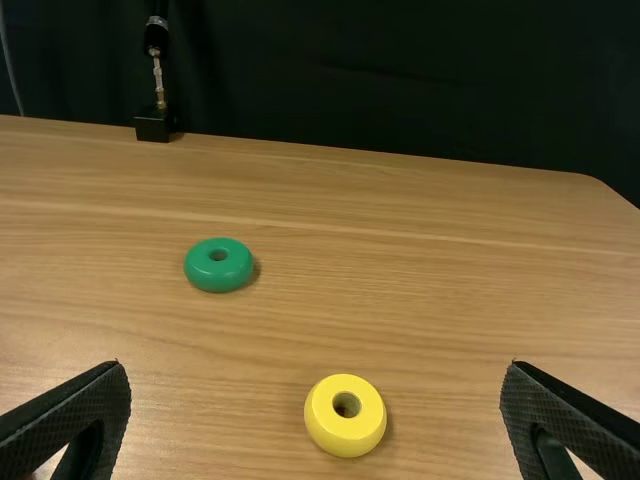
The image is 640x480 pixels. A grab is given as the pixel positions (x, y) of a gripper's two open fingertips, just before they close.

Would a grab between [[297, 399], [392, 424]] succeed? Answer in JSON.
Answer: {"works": true}

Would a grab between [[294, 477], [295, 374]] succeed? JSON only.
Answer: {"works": false, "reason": "slips"}

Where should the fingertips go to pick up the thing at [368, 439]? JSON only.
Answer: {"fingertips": [[288, 403], [399, 441]]}

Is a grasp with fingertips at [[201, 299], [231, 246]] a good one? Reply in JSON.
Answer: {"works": true}

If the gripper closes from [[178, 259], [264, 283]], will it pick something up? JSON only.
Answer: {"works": true}

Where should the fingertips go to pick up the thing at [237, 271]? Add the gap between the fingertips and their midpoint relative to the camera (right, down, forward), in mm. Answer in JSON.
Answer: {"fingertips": [[172, 274], [264, 268]], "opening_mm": 78, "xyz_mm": [-81, 25, 336]}

